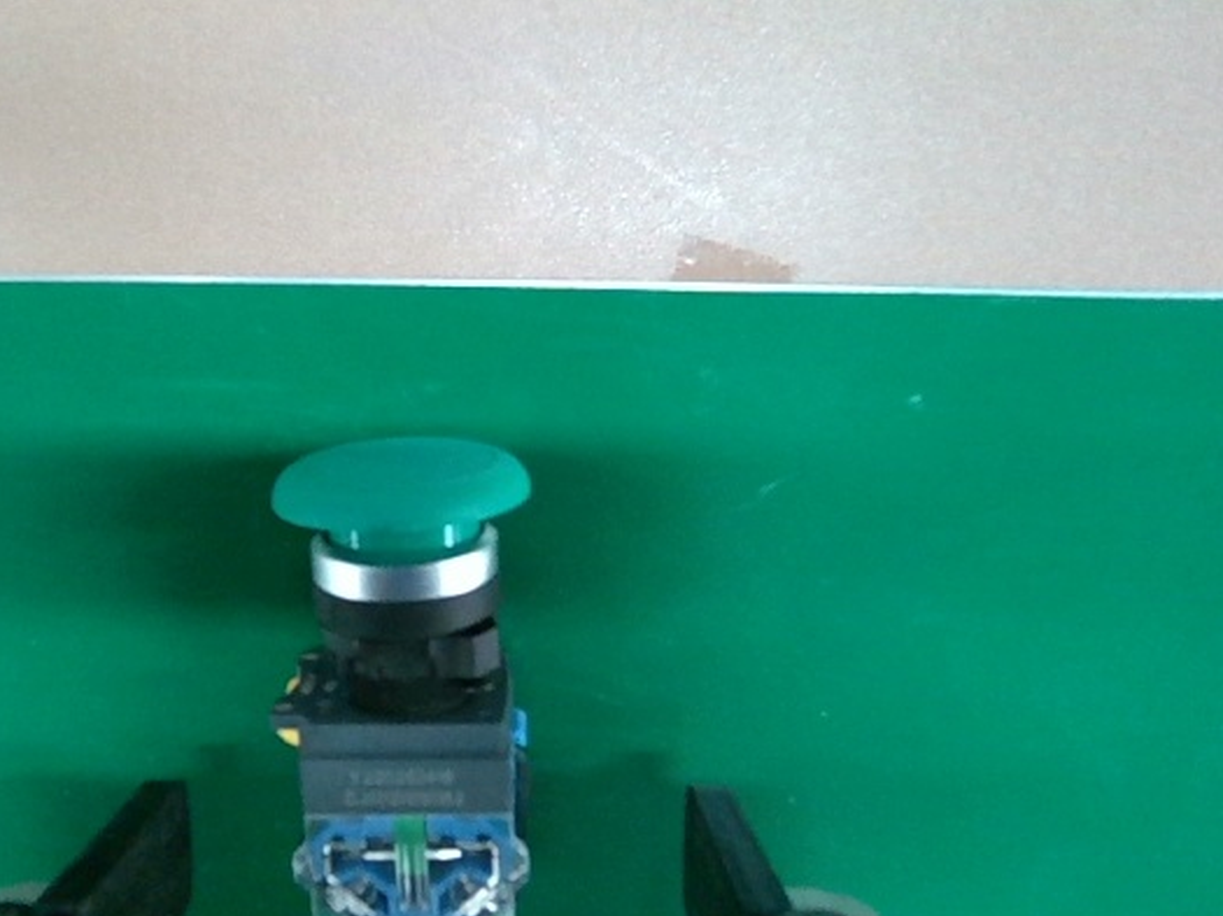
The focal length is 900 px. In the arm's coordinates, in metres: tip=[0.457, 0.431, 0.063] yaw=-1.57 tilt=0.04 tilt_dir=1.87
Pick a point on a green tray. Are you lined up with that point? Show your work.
Green tray: pixel (879, 565)
Where the gripper would land: (445, 814)
Offset right in the picture ≈ 0.076 m
Offset up in the picture ≈ 0.046 m
Picture right, in the arm's axes = (cos(yaw), sin(yaw)) = (cos(-1.57), sin(-1.57)) = (0.001, -1.000)
Picture up, in the arm's axes = (-sin(yaw), cos(yaw)) = (1.000, 0.001)
Move = offset right × picture right + offset up × picture up = 0.076 × (0.001, -1.000) + 0.046 × (1.000, 0.001) = (0.046, -0.076) m
New position = tip + move = (0.457, 0.431) + (0.046, -0.076) = (0.503, 0.355) m
Length of the move = √(0.046² + (-0.076)²) = 0.089 m
Lined up (within 0.02 m)? 0.089 ≥ 0.02, so no
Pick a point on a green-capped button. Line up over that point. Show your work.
Green-capped button: pixel (413, 495)
Where the gripper would land: (445, 814)
Offset right in the picture ≈ -0.001 m
Offset up in the picture ≈ 0.062 m
Picture right, in the arm's axes = (cos(yaw), sin(yaw)) = (cos(-1.57), sin(-1.57)) = (0.001, -1.000)
Picture up, in the arm's axes = (-sin(yaw), cos(yaw)) = (1.000, 0.001)
Move = offset right × picture right + offset up × picture up = -0.001 × (0.001, -1.000) + 0.062 × (1.000, 0.001) = (0.062, 0.001) m
New position = tip + move = (0.457, 0.431) + (0.062, 0.001) = (0.519, 0.432) m
Length of the move = √(0.062² + 0.001²) = 0.062 m
Lined up to begin with (within 0.02 m)? 0.062 ≥ 0.02, so no
